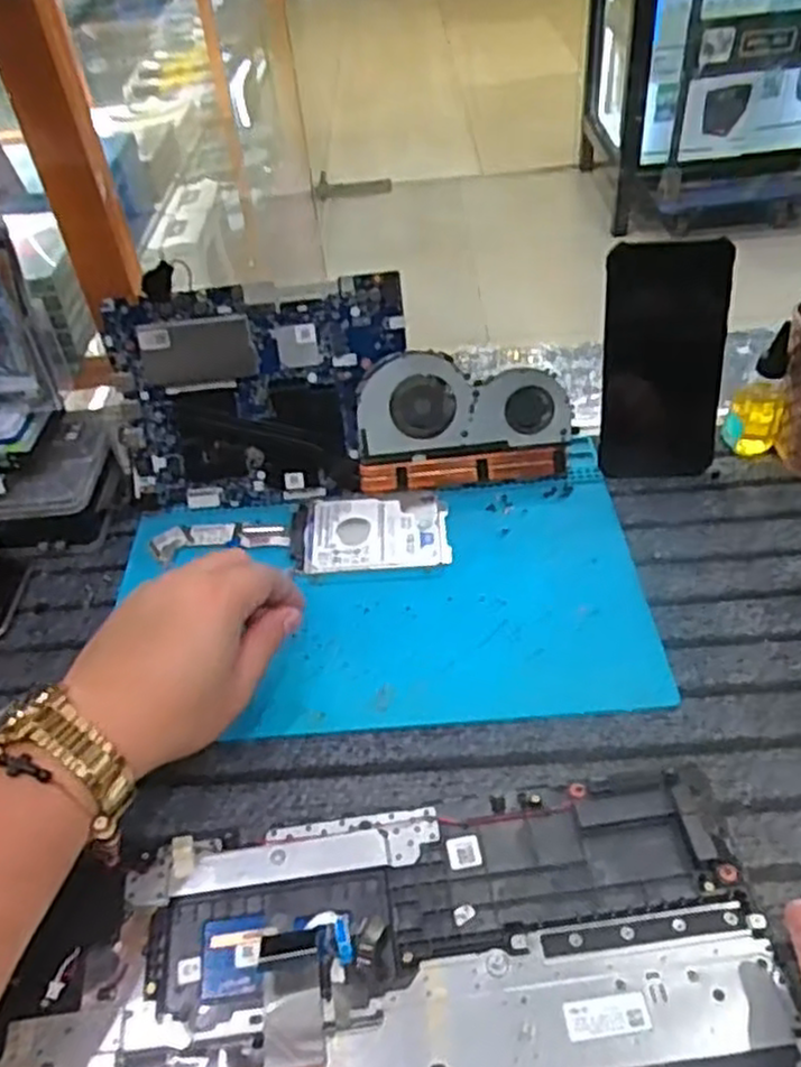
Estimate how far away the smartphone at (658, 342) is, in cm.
58.2
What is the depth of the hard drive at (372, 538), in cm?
58.3
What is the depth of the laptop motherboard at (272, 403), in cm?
59.4
